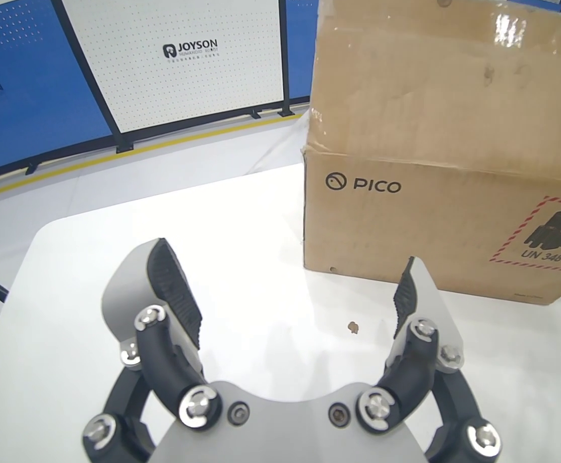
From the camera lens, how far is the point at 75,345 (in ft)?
0.871

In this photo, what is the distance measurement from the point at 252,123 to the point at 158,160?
0.958 metres

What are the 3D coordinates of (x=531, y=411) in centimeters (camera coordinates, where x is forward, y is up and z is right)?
(18.5, -16.9, 23.6)

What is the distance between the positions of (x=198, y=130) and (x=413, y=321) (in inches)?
100.21

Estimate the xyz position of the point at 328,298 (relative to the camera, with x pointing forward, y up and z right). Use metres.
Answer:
(0.287, -0.082, 0.059)

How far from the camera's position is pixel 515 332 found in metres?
0.238

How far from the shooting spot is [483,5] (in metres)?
0.147

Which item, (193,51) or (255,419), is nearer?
(255,419)

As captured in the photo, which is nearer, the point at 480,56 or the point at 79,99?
the point at 480,56

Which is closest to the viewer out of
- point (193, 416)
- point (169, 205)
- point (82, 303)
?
point (193, 416)

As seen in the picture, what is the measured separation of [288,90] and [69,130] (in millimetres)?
1886

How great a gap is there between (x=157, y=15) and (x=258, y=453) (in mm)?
2397

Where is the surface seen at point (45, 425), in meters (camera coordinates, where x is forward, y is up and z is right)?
(0.209, -0.189, -0.233)

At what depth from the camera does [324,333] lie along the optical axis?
0.842ft

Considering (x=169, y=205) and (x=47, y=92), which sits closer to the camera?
(x=169, y=205)

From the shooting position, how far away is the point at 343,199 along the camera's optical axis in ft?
0.733

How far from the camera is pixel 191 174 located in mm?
1722

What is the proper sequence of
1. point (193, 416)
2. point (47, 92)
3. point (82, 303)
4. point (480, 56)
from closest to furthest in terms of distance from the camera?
point (193, 416) < point (480, 56) < point (82, 303) < point (47, 92)

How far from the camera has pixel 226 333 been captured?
265 mm

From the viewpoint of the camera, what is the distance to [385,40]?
0.171 metres

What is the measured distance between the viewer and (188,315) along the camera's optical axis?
0.107 m

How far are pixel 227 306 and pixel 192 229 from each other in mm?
158

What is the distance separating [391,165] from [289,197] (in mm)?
252
